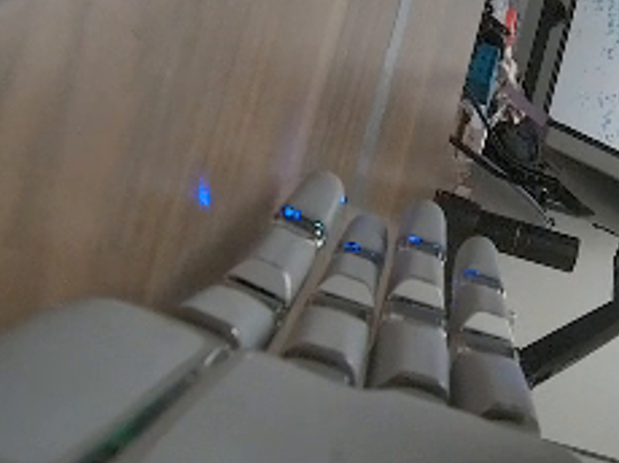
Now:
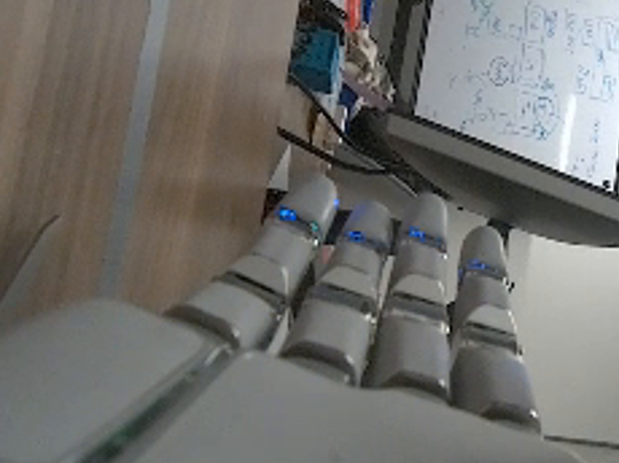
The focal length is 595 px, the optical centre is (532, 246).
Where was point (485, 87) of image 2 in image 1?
[615, 109]
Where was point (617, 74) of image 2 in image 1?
out of view
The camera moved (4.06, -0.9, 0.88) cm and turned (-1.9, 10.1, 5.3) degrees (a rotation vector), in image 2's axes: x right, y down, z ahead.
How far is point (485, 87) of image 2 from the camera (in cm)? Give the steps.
Same point in image 1: (615, 109)
Lens distortion: small, but non-square pixels can throw off triangulation
Depth by eye ≈ 206.3 cm
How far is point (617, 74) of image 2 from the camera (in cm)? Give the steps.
Same point in image 1: out of view, so can't triangulate
Depth by eye ≈ 217.8 cm
